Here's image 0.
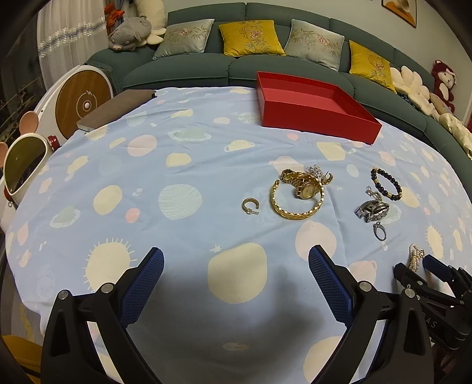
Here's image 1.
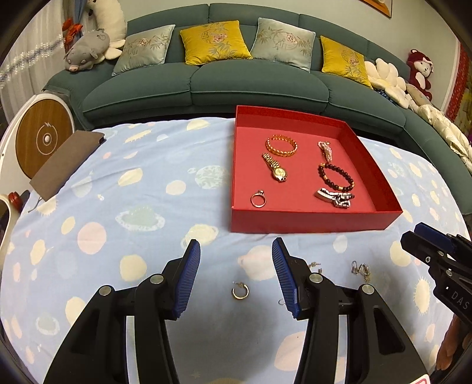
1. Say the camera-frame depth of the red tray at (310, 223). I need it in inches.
Approximately 7.3 inches
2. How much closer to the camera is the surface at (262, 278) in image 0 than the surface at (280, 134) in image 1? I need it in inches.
7.9 inches
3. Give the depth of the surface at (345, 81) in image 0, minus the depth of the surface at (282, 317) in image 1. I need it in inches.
23.2 inches
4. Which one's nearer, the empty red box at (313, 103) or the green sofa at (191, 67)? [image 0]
The empty red box
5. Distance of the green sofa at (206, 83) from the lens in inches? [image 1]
Approximately 28.2 inches
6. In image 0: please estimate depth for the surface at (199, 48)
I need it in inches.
Approximately 36.3 inches
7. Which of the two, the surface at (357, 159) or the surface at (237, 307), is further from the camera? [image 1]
The surface at (357, 159)
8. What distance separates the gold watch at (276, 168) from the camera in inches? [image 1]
Approximately 10.4 inches
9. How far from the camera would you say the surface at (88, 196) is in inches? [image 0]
Approximately 7.4 inches
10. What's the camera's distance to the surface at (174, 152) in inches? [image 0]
Approximately 9.5 inches
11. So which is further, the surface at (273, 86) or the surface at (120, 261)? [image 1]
The surface at (273, 86)
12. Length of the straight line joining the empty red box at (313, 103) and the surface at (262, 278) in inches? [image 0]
Approximately 16.4 inches
